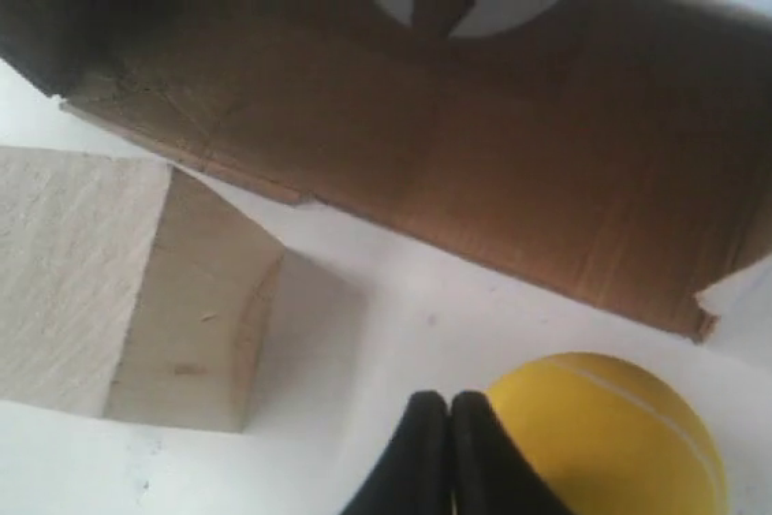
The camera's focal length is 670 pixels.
In the wrist-mounted camera's frame, is an up or a down shift needed to point at the open cardboard box located at x=477, y=149? Tell me briefly.
Up in the wrist-cam view.
In the wrist-mounted camera's frame, is an up or a down shift needed to point at the pale wooden cube located at x=130, y=295? Tell me briefly.
Up in the wrist-cam view.
The open cardboard box located at x=477, y=149: how far in front of the fingers, along the direction the hand points in millimetres? Tell me briefly.
113 mm along the approach axis.
Estimate the left/right move needed to align the gripper with the open cardboard box located at x=477, y=149. Measure in millimetres. Tell me briefly.
Should be 13 mm to the right.
Would a 29 mm advance of the TCP along its approach vector fall short of the pale wooden cube located at x=130, y=295?
yep
Compared with the jaws, is the pale wooden cube located at x=130, y=295 on the left or the right? Tell me briefly.
Hmm, left.
